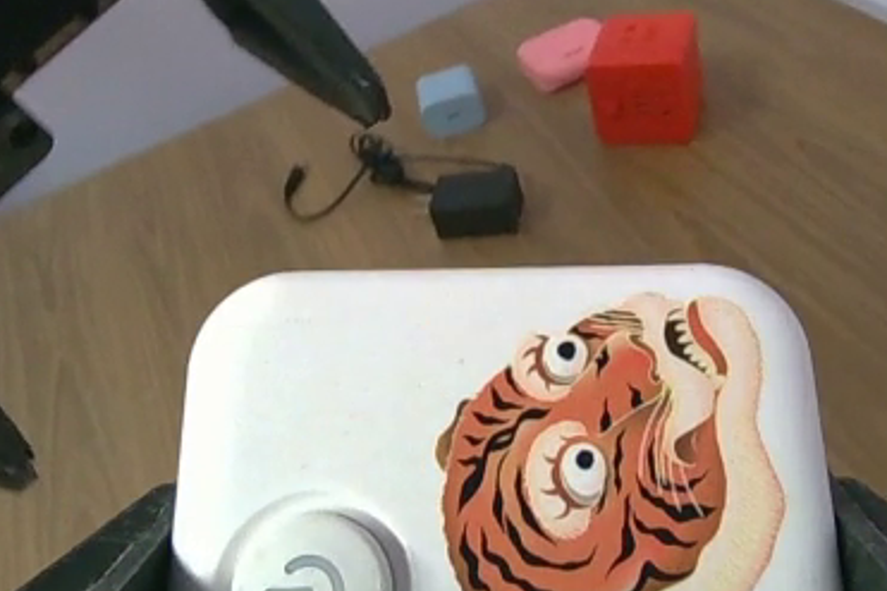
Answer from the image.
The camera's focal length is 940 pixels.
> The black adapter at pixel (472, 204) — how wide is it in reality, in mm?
approximately 55 mm
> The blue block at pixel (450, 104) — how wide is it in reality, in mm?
approximately 42 mm
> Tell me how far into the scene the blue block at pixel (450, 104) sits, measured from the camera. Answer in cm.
approximately 63.4 cm
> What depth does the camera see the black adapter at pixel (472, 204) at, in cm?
approximately 54.2 cm
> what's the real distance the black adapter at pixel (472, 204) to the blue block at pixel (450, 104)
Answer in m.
approximately 0.116 m
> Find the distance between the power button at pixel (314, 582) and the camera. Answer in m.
approximately 0.073 m
